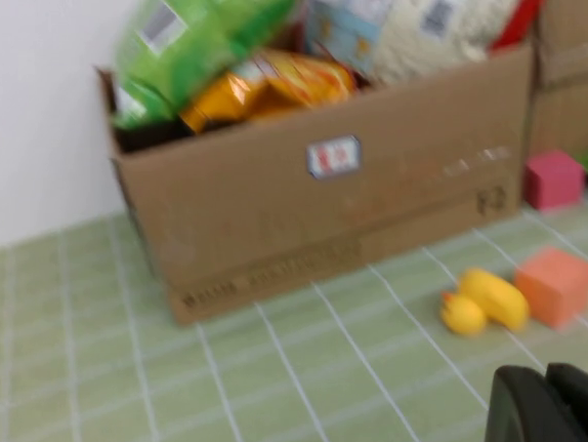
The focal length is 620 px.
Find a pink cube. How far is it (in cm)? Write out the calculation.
Pixel: (555, 178)
Endpoints: (526, 180), (584, 180)
Size in pixels = 584 - 526 = 58 px
Physical size ≈ 4.7 cm
Depth = focal length · physical size / size in pixels = 620 · 4.7 / 58 = 50.2 cm
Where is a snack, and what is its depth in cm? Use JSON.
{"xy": [278, 82], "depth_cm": 46.5}
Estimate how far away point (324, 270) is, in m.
0.497
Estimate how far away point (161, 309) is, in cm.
50.9
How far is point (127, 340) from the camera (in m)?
0.483
